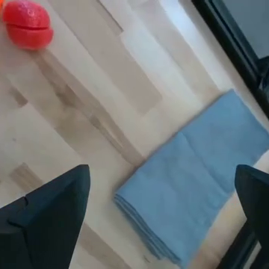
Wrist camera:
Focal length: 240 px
the surface at 256,181 vs the folded grey-blue cloth at 196,188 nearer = the surface at 256,181
camera depth of the surface at 151,249 = 0.293 meters
the surface at 11,59 depth (from camera) = 0.256 meters
the surface at 260,13 depth value = 1.679 meters
